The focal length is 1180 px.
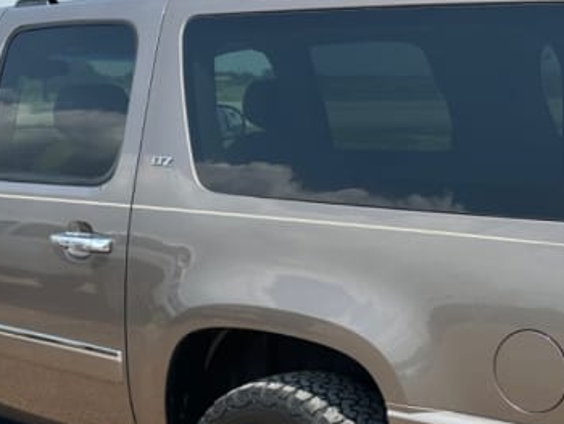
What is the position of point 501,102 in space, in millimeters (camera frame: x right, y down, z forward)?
(537, -267, 2895)

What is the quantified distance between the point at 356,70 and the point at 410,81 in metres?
0.21

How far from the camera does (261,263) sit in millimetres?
3266

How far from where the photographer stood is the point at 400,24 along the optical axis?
3.19 meters

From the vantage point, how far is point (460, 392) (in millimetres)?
2812

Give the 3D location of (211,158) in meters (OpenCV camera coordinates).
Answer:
(-0.21, -0.16, 3.54)

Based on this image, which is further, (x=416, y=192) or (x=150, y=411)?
(x=150, y=411)

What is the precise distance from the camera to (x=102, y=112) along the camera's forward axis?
3903mm

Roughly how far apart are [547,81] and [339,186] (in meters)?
0.65

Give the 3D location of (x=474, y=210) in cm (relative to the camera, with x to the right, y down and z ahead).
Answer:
(47, 0, 287)

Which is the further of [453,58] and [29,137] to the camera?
[29,137]

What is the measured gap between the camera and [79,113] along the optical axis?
13.1 ft

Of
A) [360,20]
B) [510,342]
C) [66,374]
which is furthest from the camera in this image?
[66,374]

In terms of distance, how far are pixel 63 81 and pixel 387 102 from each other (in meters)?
1.38

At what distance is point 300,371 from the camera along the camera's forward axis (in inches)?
133

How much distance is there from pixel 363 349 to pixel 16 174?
166 centimetres

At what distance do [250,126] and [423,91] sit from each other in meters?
0.63

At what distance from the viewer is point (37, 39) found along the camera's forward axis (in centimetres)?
425

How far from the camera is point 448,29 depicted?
306 cm

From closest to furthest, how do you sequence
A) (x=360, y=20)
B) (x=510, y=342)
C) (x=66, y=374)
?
(x=510, y=342) → (x=360, y=20) → (x=66, y=374)

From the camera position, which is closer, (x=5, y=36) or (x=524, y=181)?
(x=524, y=181)

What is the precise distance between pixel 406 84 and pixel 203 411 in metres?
1.28

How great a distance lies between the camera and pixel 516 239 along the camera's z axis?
276cm
